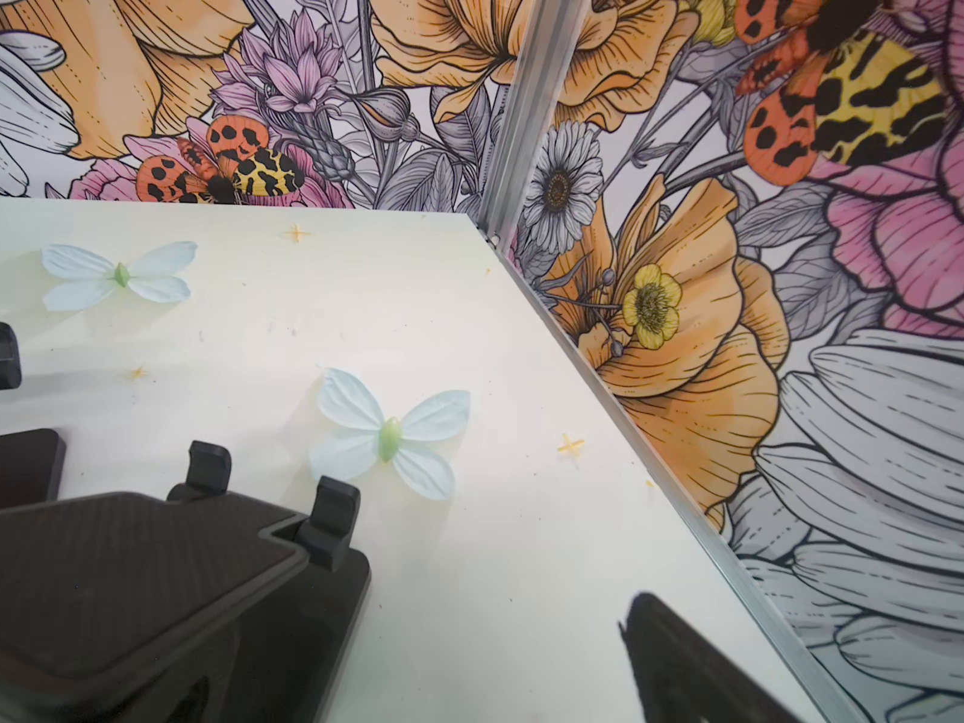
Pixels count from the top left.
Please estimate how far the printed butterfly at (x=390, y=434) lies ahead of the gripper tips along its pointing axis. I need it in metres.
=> 0.153 meters.
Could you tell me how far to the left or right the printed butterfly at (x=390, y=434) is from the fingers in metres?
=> Left 0.027 meters.
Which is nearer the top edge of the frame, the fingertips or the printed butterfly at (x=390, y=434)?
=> The printed butterfly at (x=390, y=434).
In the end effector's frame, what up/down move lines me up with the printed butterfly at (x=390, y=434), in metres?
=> Down 0.058 meters.
